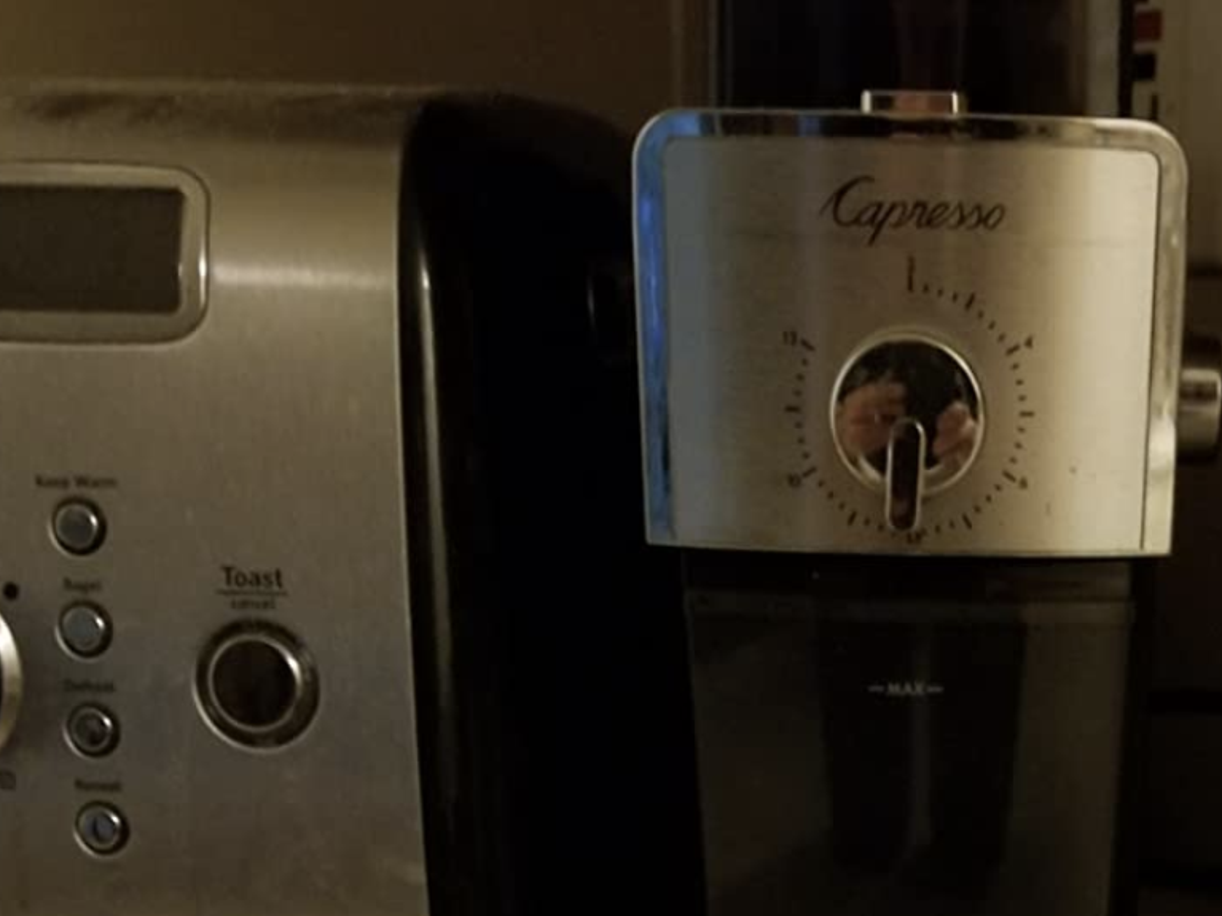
Depth reading at the capresso coffee grinder, in inches? Leave out the unit. Answer: 24.2
Can I get the width of the grind adjustment dial at x=905, y=421, in inches? Leave out the unit. Answer: 1.2
If I'm looking through this camera, how far away is the grind adjustment dial at x=905, y=421, in inches? Leave out the unit. Answer: 23.9
